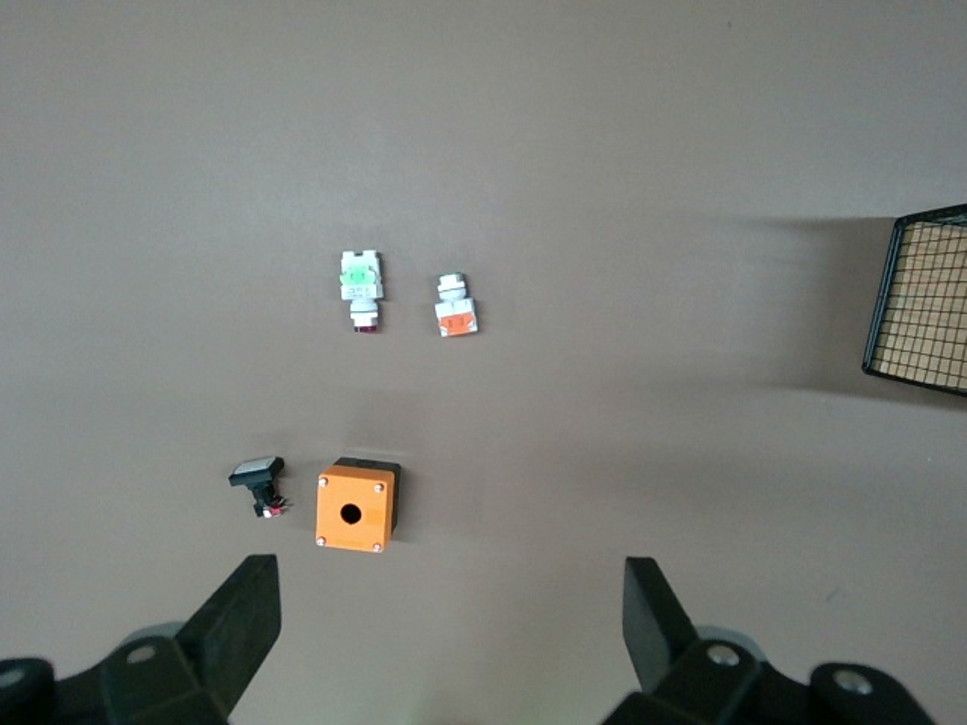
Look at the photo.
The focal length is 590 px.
- is the gripper right of the orange box near (357, 497)
- Yes
- How far must you still advance to be level with the orange box near (357, 497) (metres)?
- 0.419 m
